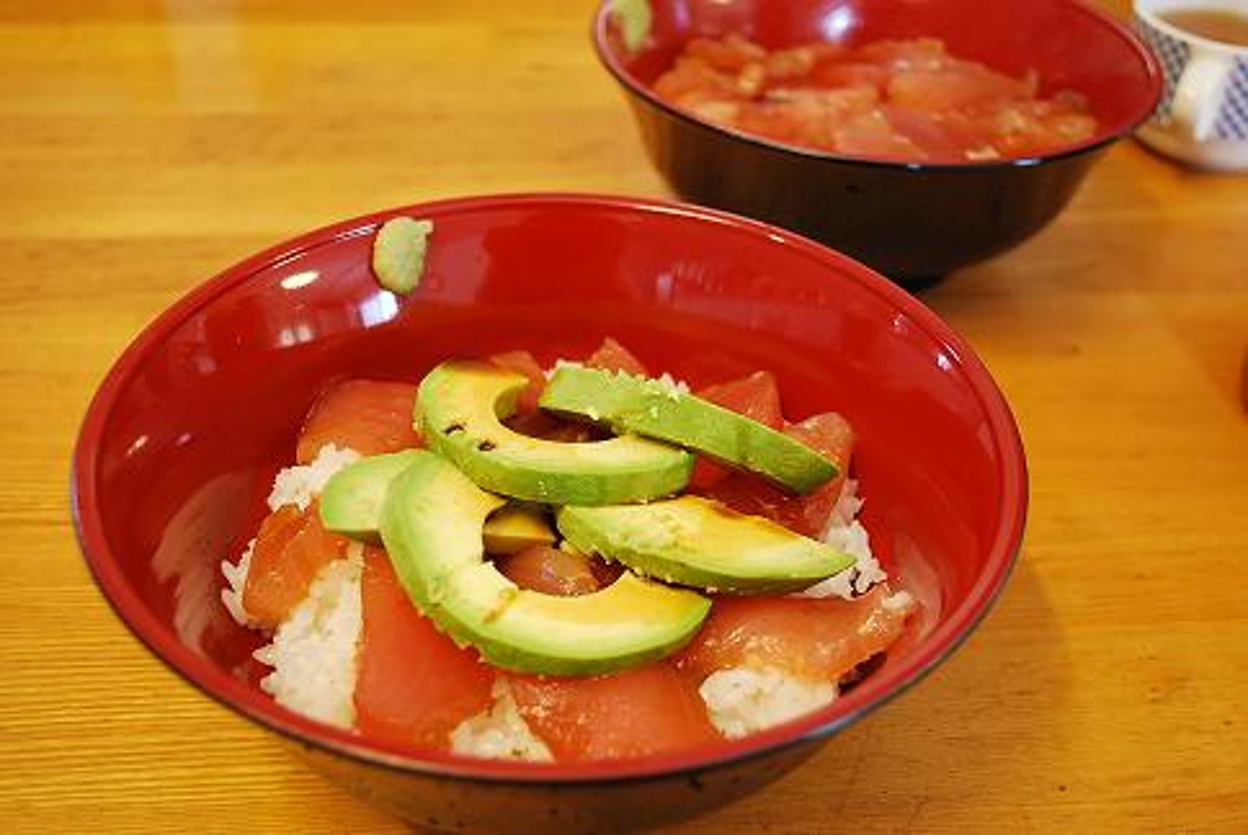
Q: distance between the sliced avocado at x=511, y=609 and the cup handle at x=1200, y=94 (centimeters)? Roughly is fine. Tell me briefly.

The sliced avocado at x=511, y=609 and the cup handle at x=1200, y=94 are 31 centimeters apart.

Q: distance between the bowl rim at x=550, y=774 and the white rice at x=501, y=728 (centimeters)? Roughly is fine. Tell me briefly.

The bowl rim at x=550, y=774 and the white rice at x=501, y=728 are 5 centimeters apart.

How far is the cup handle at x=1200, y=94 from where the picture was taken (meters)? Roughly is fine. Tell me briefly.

The cup handle at x=1200, y=94 appears at a camera distance of 0.56 meters.

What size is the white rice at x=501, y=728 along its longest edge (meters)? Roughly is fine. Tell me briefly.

Physically, the white rice at x=501, y=728 is about 0.12 meters in length.

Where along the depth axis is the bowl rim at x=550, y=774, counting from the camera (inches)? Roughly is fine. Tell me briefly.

The range from the camera to the bowl rim at x=550, y=774 is 12 inches.

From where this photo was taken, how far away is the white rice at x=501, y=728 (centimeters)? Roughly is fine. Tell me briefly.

The white rice at x=501, y=728 sits 35 centimeters from the camera.

